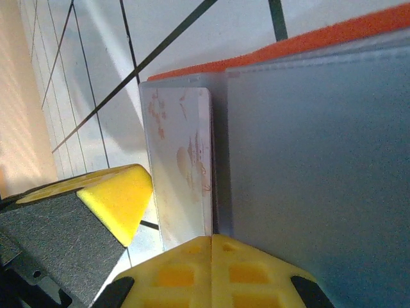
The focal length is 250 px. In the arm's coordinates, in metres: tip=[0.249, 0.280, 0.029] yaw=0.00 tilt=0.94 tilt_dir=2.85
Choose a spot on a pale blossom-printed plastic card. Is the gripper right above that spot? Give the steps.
Pale blossom-printed plastic card: pixel (183, 160)
Where the gripper would land: (232, 240)
Error right in the picture ~ -0.024 m
Error up in the picture ~ 0.028 m
Picture right, in the arm's axes = (cos(yaw), sin(yaw)) = (cos(0.00), sin(0.00)) = (1.000, 0.000)
Picture up, in the arm's axes = (-sin(yaw), cos(yaw)) = (0.000, 1.000)
Move = error right * picture right + error up * picture up = -0.024 * (1.000, 0.000) + 0.028 * (0.000, 1.000) = (-0.024, 0.028) m
Target = tip + move = (0.249, 0.280) + (-0.024, 0.028) = (0.225, 0.308) m
Distance to move = sqrt((-0.024)**2 + 0.028**2) = 0.037 m
Lined up (within 0.02 m)? 0.037 >= 0.02, so no
